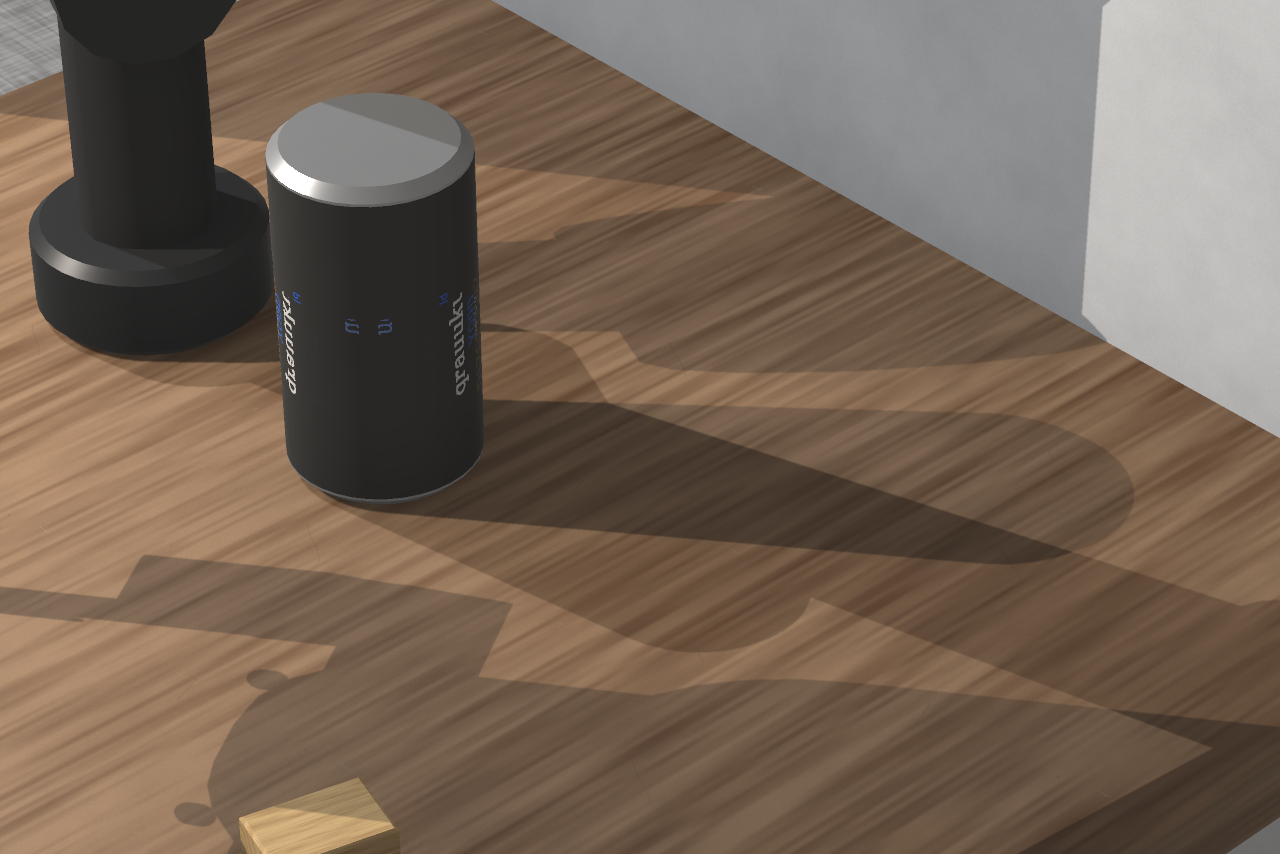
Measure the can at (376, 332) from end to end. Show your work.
Physical size ~ 13.4 cm
Edge pixels: (367, 93), (383, 503)
Apparent size = sqrt((383 - 367)**2 + (503 - 93)**2) = 410 px
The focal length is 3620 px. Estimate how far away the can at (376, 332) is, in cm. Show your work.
Distance = focal length * physical size / apparent size = 3620 * 13.4 / 410 = 118.3 cm
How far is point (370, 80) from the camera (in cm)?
142.0
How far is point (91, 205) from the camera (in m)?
1.25
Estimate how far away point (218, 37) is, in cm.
144.9
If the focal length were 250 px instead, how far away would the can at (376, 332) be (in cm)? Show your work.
Distance = focal length * physical size / apparent size = 250 * 13.4 / 410 = 8.2 cm
